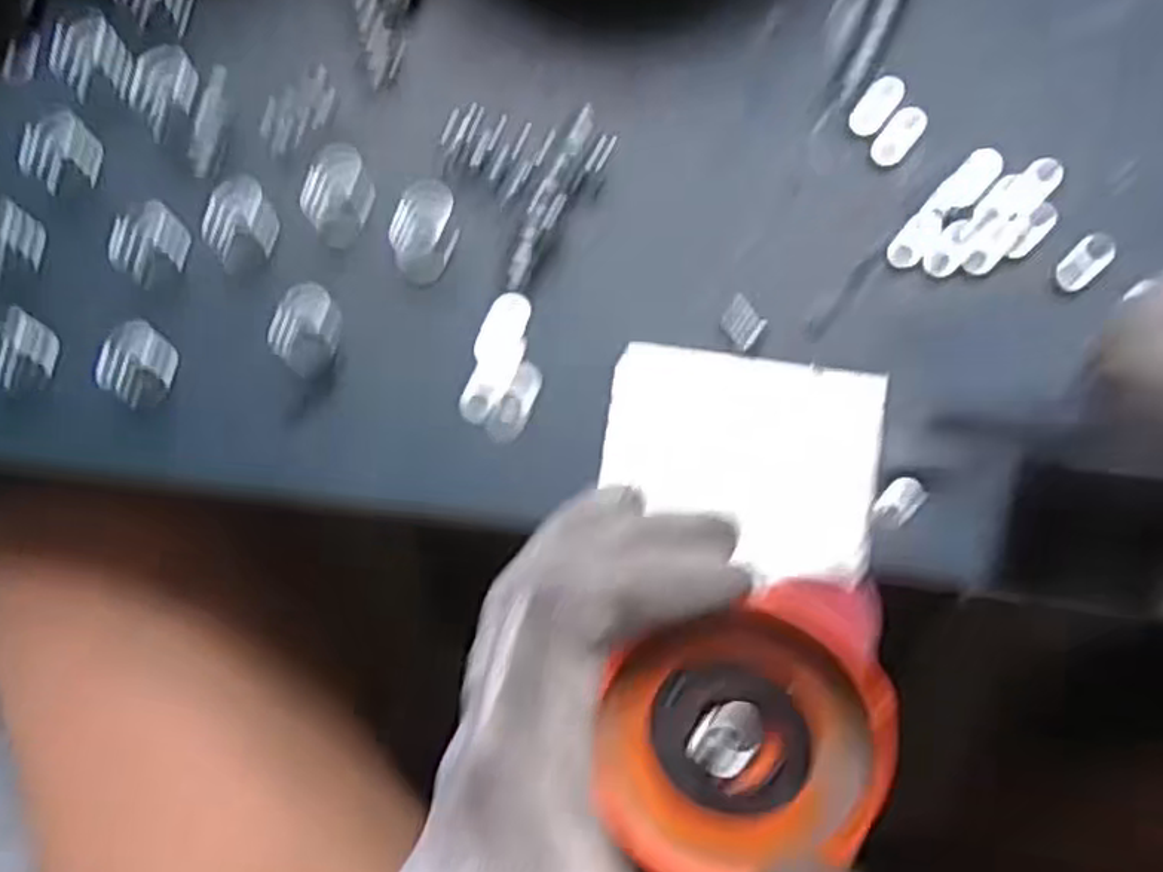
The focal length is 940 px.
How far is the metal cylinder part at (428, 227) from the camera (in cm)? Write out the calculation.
Edges: (424, 181), (424, 286)
True size ≈ 3.2 cm
Size in the image = 286 - 181 = 105 px
Distance = focal length × true size / size in the image = 940 × 3.2 / 105 = 28.6 cm
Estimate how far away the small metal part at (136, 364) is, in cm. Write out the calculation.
Edges: (102, 343), (170, 390)
True size ≈ 2.5 cm
Size in the image = √((170 - 102)² + (390 - 343)²) = 83 px
Distance = focal length × true size / size in the image = 940 × 2.5 / 83 = 28.3 cm
